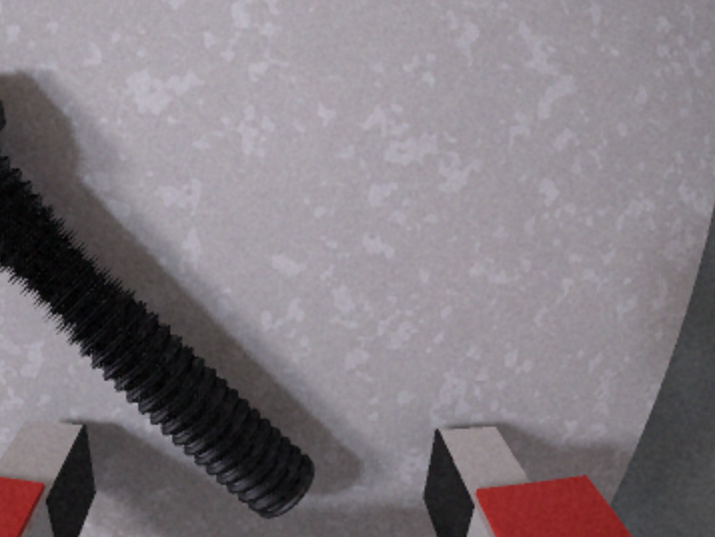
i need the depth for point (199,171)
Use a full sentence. Looking through the camera, point (199,171) is about 4.2 inches away.
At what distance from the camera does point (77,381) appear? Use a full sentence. Measured from the camera, point (77,381) is 4.5 inches away.
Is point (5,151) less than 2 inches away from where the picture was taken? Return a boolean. False
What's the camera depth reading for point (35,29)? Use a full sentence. Judging by eye, point (35,29) is 3.7 inches from the camera.
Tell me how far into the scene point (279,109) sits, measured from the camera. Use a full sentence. In this image, the depth of point (279,109) is roughly 4.1 inches.
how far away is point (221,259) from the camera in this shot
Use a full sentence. Along the camera's viewing axis, point (221,259) is 4.4 inches out.
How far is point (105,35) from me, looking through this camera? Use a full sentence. The camera is separated from point (105,35) by 3.8 inches.
